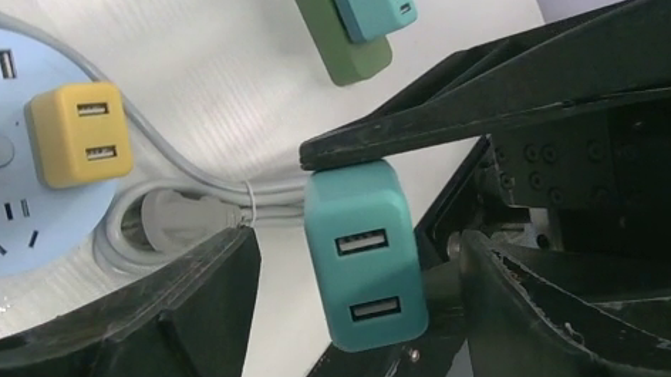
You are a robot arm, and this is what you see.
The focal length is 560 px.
Prompt: If you stood facing the lens, would the teal charger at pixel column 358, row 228 be on your right compared to the round light-blue power hub?
Response: no

Prompt: After swapping the round light-blue power hub with the teal charger, is the round light-blue power hub on the left or right side of the teal charger, as seen by the camera?
Response: right

Prompt: Which of the teal charger or the round light-blue power hub would a ball rolled straight from the camera at constant speed hit first, if aimed at each in turn?
Response: the teal charger

